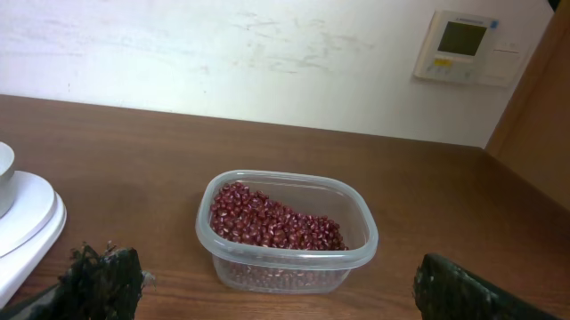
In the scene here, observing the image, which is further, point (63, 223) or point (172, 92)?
point (172, 92)

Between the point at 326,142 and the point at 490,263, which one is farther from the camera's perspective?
the point at 326,142

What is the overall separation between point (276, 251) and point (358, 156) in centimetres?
37.6

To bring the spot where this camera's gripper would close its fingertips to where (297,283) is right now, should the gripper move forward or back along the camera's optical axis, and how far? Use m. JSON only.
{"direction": "forward", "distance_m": 0.167}

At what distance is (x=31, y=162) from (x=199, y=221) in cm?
32.1

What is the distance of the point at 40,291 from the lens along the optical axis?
0.24m

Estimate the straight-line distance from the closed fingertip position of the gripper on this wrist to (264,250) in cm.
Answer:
13.7

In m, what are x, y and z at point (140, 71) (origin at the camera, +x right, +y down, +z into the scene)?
(-0.277, -0.171, 0.560)

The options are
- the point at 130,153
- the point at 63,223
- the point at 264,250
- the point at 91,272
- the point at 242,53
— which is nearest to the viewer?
the point at 91,272

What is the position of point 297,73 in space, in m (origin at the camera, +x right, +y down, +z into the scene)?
(0.029, -0.174, 0.586)

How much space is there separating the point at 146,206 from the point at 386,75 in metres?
0.52

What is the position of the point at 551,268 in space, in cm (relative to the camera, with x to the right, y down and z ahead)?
(34.2, 14.0, 36.4)

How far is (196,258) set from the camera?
298 mm

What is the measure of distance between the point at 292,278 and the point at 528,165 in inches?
24.22

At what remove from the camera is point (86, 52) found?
537 mm

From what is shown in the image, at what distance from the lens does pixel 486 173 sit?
0.58 metres

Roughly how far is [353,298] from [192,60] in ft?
1.62

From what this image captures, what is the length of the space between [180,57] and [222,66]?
80mm

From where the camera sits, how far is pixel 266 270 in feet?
0.82

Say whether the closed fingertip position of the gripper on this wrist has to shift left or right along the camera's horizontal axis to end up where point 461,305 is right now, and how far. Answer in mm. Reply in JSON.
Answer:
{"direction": "right", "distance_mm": 46}

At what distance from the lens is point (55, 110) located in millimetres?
535

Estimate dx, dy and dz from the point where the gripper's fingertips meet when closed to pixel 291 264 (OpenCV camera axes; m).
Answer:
(0.007, 0.049, 0.134)

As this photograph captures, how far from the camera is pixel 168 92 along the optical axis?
1.918 feet

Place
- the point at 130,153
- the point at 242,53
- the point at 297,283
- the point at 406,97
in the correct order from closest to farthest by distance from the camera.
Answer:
the point at 297,283 < the point at 130,153 < the point at 242,53 < the point at 406,97

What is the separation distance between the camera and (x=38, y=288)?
0.25 meters

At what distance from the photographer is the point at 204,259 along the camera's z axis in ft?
0.98

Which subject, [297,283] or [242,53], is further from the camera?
[242,53]
